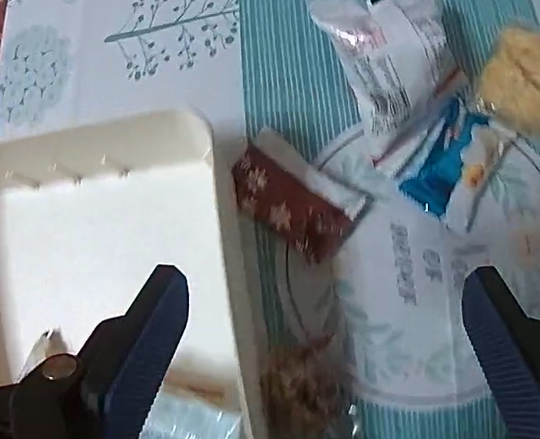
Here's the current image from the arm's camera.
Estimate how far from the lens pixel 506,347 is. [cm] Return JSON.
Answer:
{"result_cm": 8.8}
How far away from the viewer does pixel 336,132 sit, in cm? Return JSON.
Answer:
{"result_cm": 30.2}
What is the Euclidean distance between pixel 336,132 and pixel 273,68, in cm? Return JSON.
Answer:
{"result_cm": 6.3}
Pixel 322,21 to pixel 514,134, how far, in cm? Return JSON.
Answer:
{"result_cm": 15.6}
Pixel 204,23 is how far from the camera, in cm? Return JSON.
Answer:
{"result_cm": 31.9}
